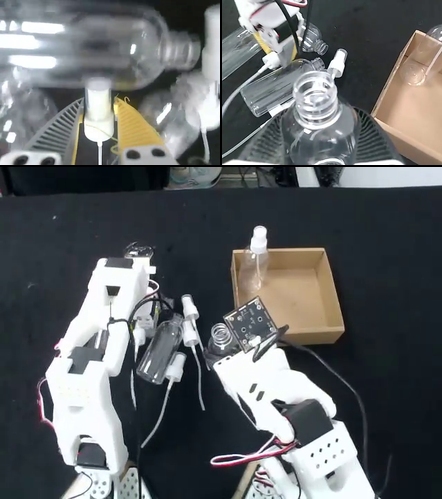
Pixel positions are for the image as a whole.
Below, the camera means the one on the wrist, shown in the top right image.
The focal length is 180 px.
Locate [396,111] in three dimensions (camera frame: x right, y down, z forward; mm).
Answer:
(90, 41, 260)

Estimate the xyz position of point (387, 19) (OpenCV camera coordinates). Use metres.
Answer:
(0.099, -0.114, 0.330)

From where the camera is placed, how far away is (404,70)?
28.2 centimetres

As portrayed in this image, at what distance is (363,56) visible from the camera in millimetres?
299

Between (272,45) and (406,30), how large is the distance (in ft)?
0.754

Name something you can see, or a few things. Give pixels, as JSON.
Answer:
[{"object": "uncapped bottle", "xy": [315, 98]}]

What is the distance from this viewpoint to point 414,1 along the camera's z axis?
0.349 m

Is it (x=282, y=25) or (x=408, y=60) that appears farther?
(x=408, y=60)

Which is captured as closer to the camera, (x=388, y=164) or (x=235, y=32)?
(x=388, y=164)

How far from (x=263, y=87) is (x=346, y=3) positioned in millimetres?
215

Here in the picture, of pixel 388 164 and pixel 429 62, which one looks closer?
pixel 388 164

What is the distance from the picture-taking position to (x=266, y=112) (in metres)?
0.257

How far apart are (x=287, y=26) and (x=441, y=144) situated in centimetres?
24.5

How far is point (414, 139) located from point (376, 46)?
15.0cm

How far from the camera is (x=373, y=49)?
0.305 m

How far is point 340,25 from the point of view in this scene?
32.2cm

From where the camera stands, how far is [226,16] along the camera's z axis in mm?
314

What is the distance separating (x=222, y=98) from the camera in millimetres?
261
